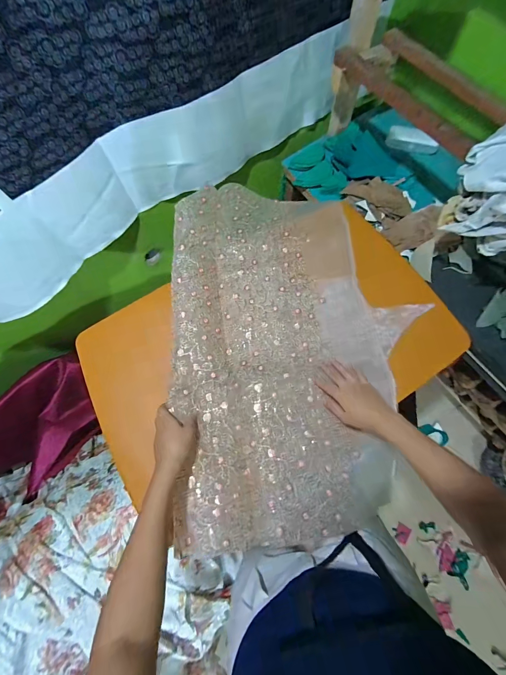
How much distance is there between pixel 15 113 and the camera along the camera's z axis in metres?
0.501

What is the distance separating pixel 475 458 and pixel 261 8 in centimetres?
167.2

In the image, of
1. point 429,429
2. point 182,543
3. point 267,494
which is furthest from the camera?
point 429,429

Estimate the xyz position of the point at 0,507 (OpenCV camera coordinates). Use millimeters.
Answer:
(-715, 480, 823)

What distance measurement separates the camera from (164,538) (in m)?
0.373

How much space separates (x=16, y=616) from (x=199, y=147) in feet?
3.595

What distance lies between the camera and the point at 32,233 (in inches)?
26.02

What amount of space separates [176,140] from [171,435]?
0.705 metres

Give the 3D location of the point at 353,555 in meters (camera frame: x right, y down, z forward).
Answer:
(0.164, 0.356, 0.476)

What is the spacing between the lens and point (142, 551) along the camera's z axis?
345 millimetres

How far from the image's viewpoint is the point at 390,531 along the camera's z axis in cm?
113.3

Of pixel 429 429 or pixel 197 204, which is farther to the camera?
pixel 429 429

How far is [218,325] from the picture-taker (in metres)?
0.626

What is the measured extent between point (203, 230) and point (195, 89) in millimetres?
306

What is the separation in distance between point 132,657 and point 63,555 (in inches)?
17.81

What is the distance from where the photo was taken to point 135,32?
53.1 centimetres

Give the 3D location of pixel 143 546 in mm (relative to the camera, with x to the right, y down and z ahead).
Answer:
(-132, 250, 349)

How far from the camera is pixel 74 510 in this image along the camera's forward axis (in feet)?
2.176

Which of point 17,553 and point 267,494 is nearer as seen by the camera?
point 267,494

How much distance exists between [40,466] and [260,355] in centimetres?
84.3

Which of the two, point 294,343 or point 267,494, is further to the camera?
point 294,343

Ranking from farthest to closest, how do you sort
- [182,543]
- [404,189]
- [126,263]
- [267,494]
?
[126,263]
[404,189]
[267,494]
[182,543]

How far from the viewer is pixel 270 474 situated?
0.512 metres
